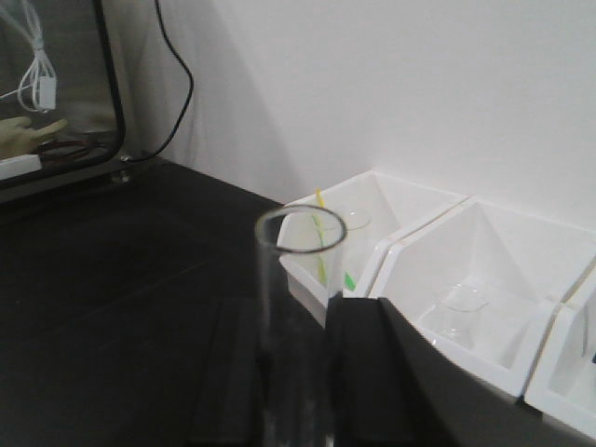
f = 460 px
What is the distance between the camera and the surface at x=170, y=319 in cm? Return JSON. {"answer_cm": 58.1}
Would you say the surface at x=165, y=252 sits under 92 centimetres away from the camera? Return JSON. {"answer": true}
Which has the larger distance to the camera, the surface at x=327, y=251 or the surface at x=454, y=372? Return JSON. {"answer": "surface at x=327, y=251"}
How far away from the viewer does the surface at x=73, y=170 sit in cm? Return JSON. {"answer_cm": 89.7}
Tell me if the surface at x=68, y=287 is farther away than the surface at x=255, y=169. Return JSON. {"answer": false}
